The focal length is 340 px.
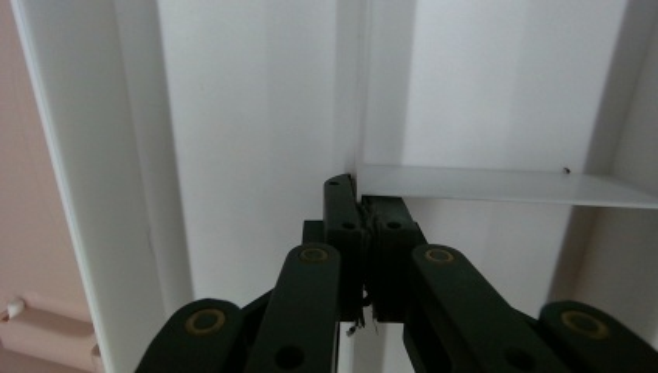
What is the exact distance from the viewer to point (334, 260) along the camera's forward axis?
0.07m

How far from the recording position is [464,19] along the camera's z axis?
0.292 feet

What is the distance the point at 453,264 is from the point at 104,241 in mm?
101

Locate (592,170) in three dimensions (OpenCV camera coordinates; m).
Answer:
(0.076, -0.005, 0.096)

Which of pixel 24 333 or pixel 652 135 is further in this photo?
pixel 24 333

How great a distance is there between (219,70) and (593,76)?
105mm

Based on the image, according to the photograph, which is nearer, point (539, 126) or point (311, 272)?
point (311, 272)

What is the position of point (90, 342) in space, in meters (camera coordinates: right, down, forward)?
(-0.108, 0.071, 0.151)

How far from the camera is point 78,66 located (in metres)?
0.09

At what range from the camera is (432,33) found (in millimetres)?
91

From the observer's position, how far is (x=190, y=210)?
120mm

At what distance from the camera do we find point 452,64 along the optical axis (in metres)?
0.09

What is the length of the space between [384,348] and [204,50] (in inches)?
4.57

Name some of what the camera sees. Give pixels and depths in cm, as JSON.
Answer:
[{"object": "divider", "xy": [498, 187], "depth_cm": 9.1}]

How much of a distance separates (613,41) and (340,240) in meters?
0.09

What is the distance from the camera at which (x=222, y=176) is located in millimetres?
114

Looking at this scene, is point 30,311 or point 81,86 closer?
point 81,86

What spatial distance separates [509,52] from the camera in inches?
3.54
